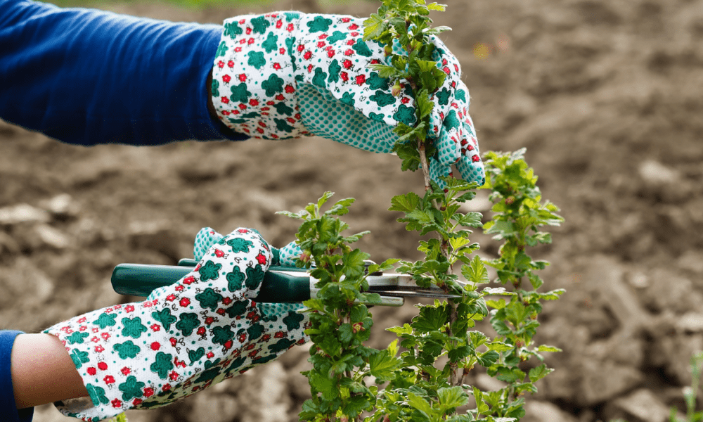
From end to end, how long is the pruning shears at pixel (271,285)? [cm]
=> 19.9 centimeters
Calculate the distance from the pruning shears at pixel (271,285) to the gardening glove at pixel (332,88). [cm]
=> 12.3 centimeters
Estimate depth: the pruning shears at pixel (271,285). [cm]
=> 50.4 centimeters
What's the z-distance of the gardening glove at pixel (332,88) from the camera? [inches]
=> 20.7 inches
